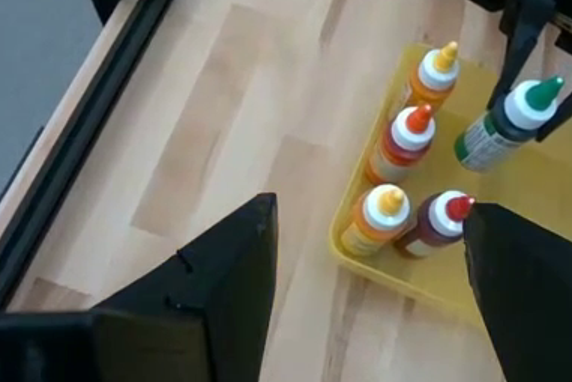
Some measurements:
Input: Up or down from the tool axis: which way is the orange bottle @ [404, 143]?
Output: Down.
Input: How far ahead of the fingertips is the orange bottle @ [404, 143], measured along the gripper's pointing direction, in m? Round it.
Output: 0.21 m.
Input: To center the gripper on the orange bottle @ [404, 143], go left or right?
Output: Right.
